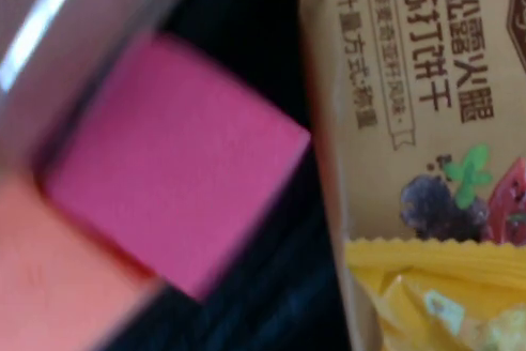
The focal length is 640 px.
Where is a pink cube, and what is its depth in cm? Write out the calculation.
Pixel: (171, 163)
Endpoints: (119, 247), (233, 77)
Apparent span = sqrt((233 - 119)^2 + (247 - 77)^2) = 205 px
True span ≈ 3.8 cm
Distance = focal length * true span / apparent span = 640 * 3.8 / 205 = 11.9 cm
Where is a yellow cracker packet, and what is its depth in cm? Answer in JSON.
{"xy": [492, 330], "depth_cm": 10.7}
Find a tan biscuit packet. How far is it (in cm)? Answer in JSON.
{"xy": [448, 115], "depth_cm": 12.7}
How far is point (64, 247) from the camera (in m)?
0.12
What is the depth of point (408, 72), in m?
0.13
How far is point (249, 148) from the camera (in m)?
0.12
